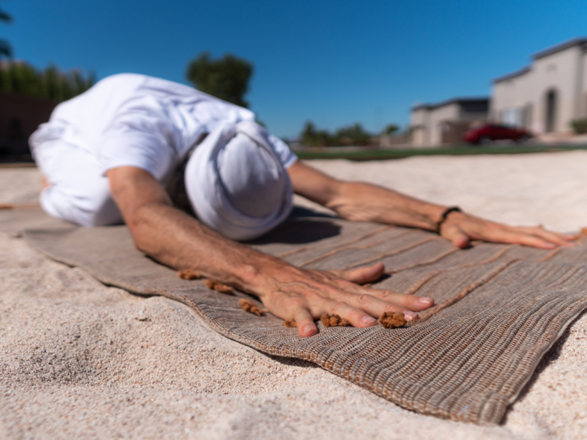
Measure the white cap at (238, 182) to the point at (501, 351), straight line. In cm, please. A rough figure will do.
66 cm or so.
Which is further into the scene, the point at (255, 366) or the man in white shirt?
The man in white shirt is further away.
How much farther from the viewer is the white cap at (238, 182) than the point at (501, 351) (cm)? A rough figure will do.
Roughly 47 cm.
